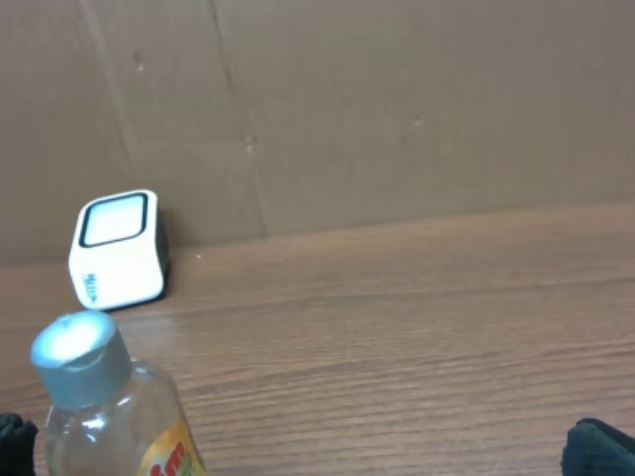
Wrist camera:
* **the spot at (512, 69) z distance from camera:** 541 millimetres
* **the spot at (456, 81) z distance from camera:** 553 millimetres
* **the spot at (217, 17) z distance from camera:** 557 millimetres
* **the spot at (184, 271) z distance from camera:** 612 millimetres
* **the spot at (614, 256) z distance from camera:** 478 millimetres
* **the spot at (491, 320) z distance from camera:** 426 millimetres
